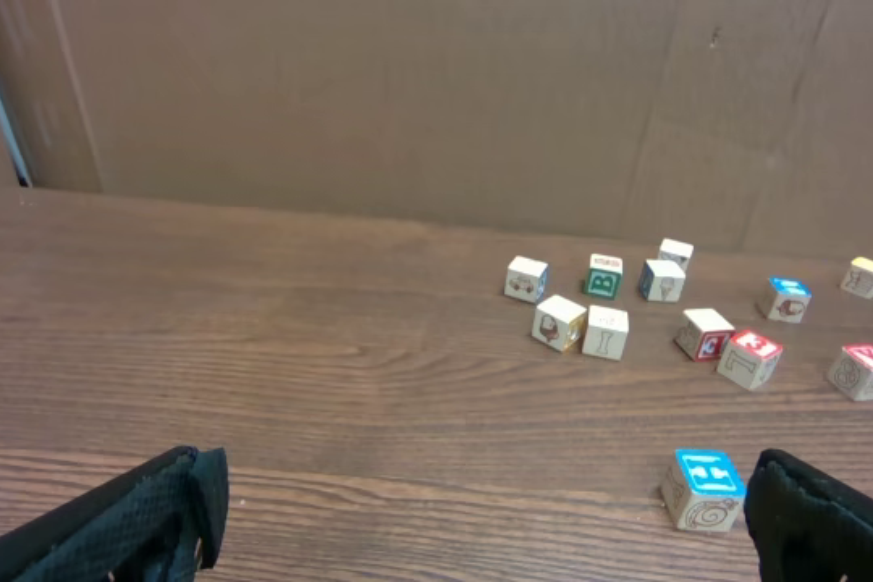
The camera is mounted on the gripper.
left or right from the fingertips to the blue-topped cube @ (704, 484): right
gripper advance needed to reach the blue-topped cube @ (704, 484) (inches): 5.3
sideways move to the red-marked cube @ (749, 356) (inches): right 8.3
up-down alignment to the blue-topped cube @ (704, 484), tool frame (inches): down 5.6
